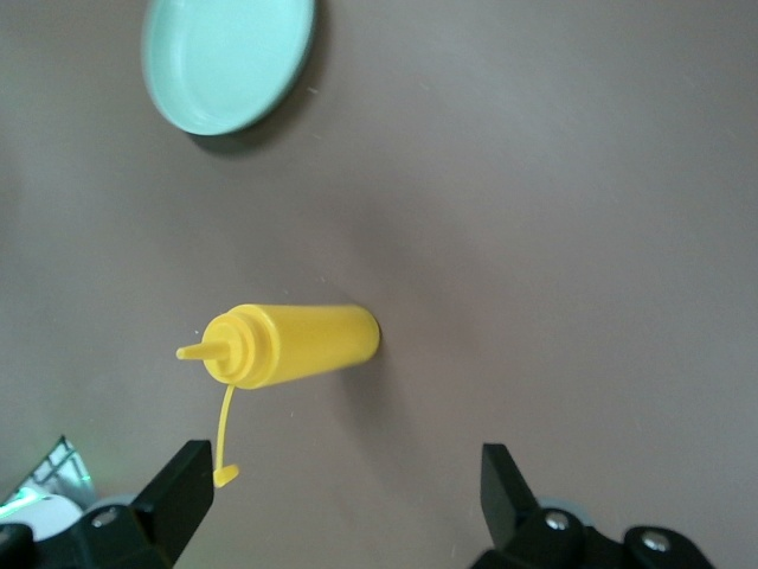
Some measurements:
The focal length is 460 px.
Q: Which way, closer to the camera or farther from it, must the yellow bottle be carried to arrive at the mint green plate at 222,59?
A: farther
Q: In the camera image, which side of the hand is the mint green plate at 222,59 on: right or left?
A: left
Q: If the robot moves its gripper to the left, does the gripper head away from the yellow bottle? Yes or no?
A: no
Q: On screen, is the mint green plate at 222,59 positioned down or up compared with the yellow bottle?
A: up
